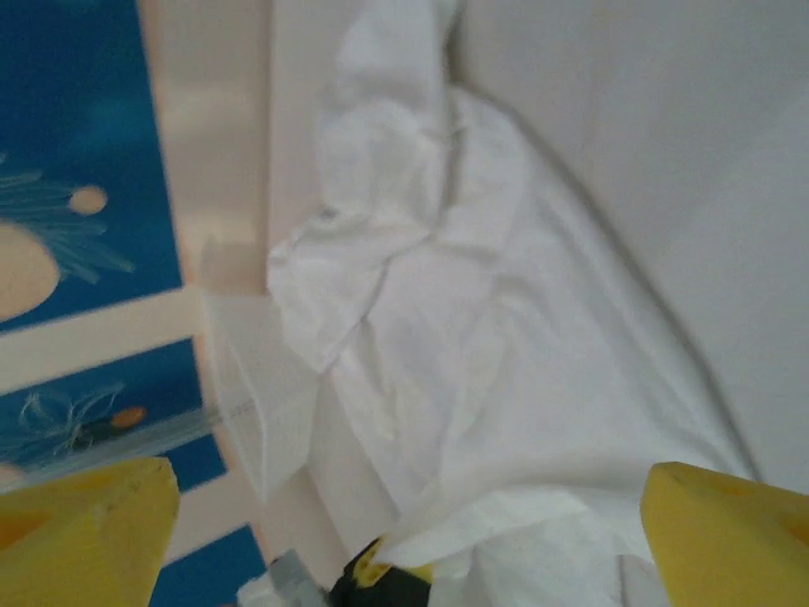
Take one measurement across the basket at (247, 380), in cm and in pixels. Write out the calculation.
Actual size ≈ 32.2 cm
Opposite edges: (245, 296), (287, 479)
Apparent size = sqrt((287 - 245)^2 + (479 - 296)^2) = 188 px
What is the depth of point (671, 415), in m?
0.246
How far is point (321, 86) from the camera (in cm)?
46.8
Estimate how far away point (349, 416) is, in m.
0.648
